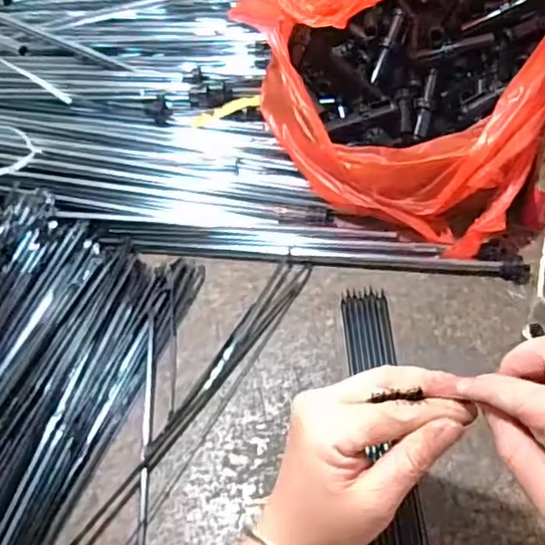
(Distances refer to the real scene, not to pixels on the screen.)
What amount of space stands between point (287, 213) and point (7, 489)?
28.0 centimetres

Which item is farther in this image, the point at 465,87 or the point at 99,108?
the point at 99,108

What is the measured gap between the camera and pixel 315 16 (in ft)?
1.416

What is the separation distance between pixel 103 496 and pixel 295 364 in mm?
151

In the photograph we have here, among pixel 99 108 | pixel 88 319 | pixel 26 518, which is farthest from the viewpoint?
pixel 99 108

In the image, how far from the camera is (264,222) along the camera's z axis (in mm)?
516

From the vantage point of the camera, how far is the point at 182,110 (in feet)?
1.839

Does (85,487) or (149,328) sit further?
(149,328)

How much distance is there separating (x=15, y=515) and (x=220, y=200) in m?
0.270

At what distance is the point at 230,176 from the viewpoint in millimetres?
541

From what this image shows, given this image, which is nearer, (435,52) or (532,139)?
(532,139)

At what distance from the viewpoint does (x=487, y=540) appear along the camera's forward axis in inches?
14.53

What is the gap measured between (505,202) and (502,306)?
8.4 cm

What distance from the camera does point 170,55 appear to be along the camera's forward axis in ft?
2.000

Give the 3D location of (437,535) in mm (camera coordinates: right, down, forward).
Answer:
(105, 166, 375)

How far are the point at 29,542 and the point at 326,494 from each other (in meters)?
0.222

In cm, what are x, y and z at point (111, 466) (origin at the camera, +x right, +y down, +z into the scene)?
(-10.5, 12.9, 42.5)

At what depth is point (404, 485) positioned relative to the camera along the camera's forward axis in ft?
0.918

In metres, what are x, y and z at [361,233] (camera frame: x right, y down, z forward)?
(0.078, -0.034, 0.506)

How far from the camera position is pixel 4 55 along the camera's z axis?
572 millimetres

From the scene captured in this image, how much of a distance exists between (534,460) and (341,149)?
0.938 ft

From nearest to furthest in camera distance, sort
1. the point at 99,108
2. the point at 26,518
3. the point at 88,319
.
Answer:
the point at 26,518, the point at 88,319, the point at 99,108

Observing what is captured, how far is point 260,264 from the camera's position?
1.645 ft
